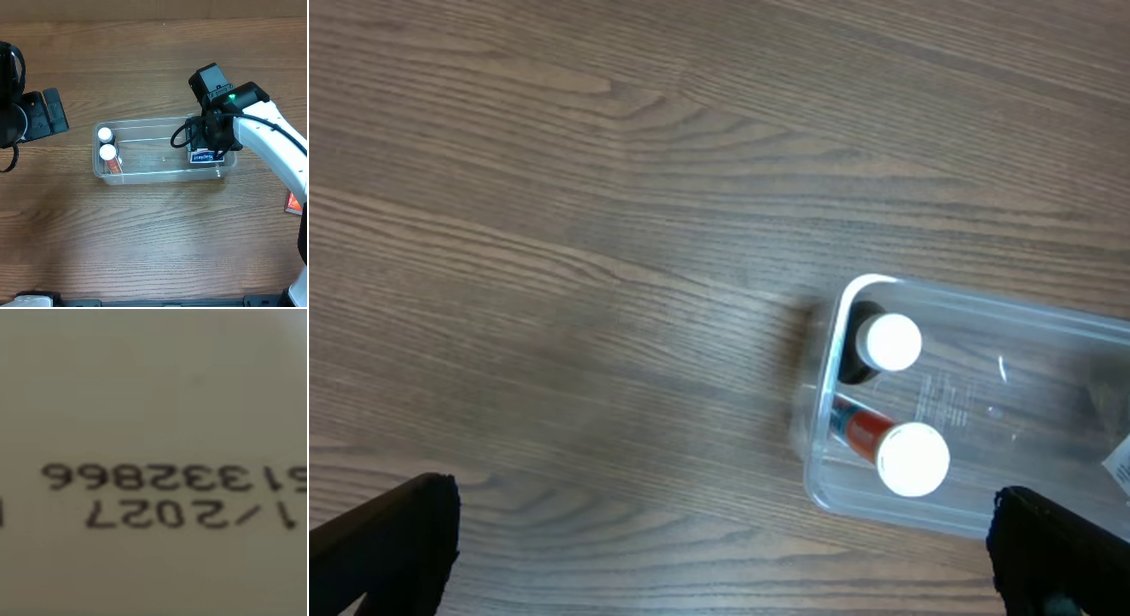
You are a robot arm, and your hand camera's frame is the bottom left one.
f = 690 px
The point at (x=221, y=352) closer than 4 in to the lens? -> Yes.
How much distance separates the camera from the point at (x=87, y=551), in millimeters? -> 47 mm.
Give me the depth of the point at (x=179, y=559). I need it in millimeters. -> 48 mm.
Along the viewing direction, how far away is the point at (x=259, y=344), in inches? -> 2.6 in.
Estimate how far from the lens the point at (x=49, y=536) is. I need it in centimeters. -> 4.8 cm.
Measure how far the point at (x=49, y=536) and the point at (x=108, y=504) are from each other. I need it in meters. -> 0.005 m.
